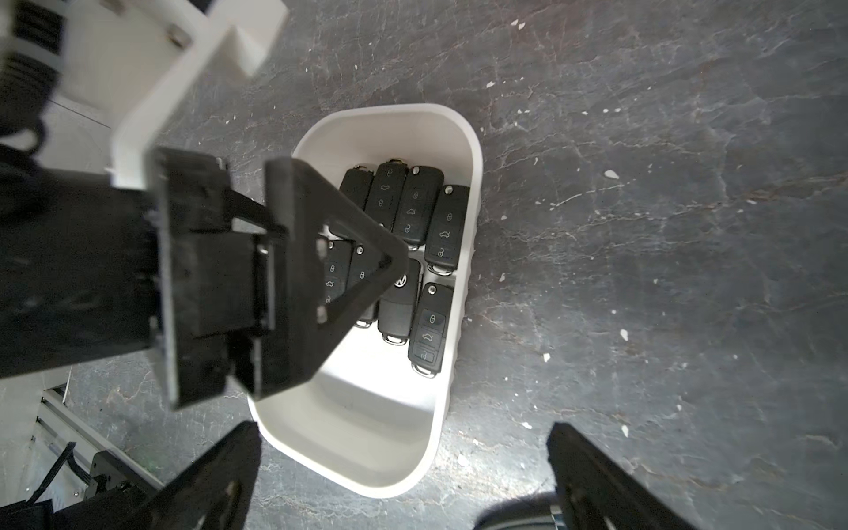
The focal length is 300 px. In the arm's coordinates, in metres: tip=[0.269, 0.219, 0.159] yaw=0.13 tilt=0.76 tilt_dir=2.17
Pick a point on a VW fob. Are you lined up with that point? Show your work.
VW fob: pixel (398, 308)
Going straight down, the gripper lands at: (485, 373)
Error right in the picture: about -0.066 m
Error up in the picture: about 0.046 m
Picture right, in the arm's axes = (cos(yaw), sin(yaw)) = (cos(0.13), sin(0.13)) = (0.992, 0.130)
Picture up, in the arm's axes = (-sin(yaw), cos(yaw)) = (-0.130, 0.992)
Move = error right * picture right + error up * picture up = -0.066 * (0.992, 0.130) + 0.046 * (-0.130, 0.992) = (-0.071, 0.037) m
New position = tip + move = (0.269, 0.219) + (-0.071, 0.037) = (0.198, 0.256) m
Length of the move = sqrt((-0.071)^2 + 0.037^2) = 0.080 m
Lined up (within 0.02 m)? 0.080 >= 0.02, so no
